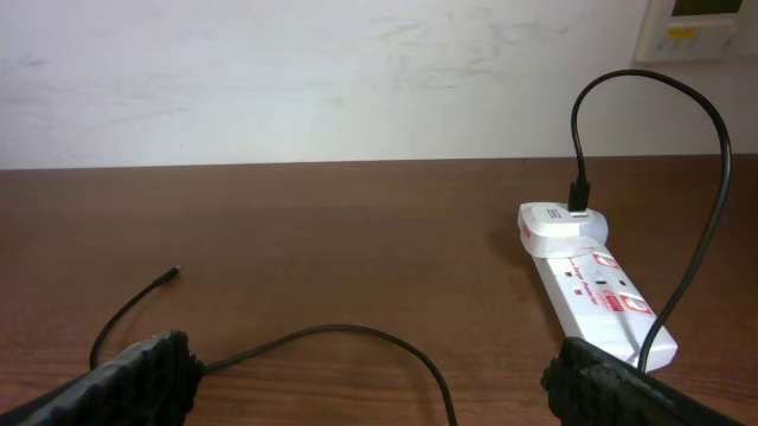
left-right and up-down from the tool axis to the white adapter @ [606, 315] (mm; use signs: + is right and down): (172, 118)
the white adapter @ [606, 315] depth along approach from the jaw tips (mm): 157
